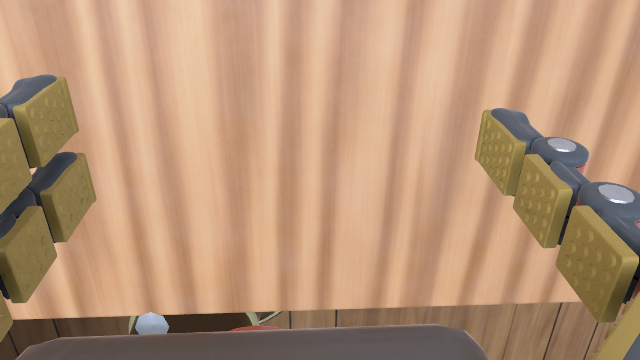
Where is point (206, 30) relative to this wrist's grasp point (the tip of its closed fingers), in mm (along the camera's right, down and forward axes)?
(-79, -106, 238)

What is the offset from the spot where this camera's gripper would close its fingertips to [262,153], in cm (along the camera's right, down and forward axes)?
(-4.1, -1.0, 29.4)

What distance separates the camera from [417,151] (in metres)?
0.469

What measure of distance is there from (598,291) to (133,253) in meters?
0.475

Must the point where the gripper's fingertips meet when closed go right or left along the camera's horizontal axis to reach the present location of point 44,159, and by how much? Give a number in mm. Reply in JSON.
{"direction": "left", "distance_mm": 65}

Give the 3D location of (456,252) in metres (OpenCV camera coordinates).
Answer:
(0.143, 0.076, 0.530)

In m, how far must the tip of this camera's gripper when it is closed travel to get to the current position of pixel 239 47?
0.269

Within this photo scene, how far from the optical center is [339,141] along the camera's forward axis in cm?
46.0

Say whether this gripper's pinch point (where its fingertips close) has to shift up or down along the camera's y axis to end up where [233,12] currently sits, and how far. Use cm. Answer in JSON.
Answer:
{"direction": "up", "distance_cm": 11.8}

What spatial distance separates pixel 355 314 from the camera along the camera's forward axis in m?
1.548

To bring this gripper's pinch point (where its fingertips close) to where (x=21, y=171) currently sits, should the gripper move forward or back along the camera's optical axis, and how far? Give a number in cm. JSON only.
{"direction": "back", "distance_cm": 4.0}

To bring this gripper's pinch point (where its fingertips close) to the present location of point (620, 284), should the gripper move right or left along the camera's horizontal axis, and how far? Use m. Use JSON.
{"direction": "right", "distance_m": 0.073}

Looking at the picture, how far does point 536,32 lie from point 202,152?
0.305 metres

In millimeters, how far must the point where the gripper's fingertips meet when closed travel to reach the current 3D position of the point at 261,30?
265

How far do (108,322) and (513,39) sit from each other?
4.775 feet

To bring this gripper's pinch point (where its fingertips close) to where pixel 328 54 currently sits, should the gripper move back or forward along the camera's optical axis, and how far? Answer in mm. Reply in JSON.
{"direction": "forward", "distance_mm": 252}

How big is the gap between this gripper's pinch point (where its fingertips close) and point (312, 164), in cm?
30.2

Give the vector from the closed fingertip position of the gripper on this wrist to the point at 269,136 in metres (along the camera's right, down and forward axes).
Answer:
(-0.033, -0.025, 0.286)

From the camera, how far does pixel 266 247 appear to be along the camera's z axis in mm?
515

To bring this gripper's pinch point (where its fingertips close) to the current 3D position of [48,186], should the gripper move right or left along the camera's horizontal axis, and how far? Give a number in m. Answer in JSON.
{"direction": "left", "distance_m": 0.067}
